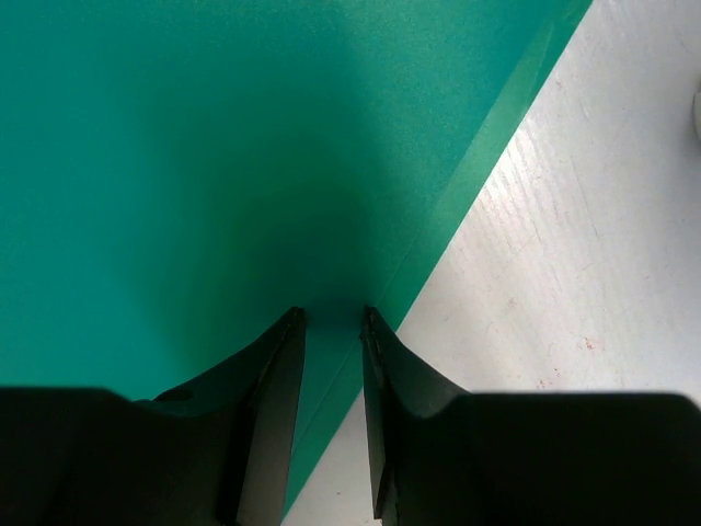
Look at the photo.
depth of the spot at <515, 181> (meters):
0.13
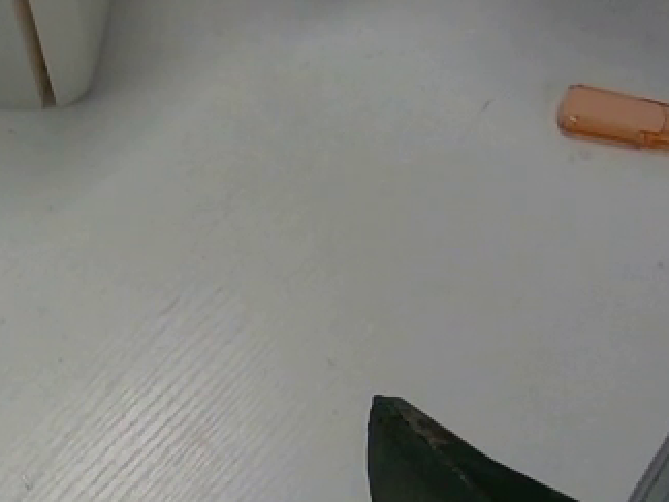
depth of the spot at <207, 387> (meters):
0.36
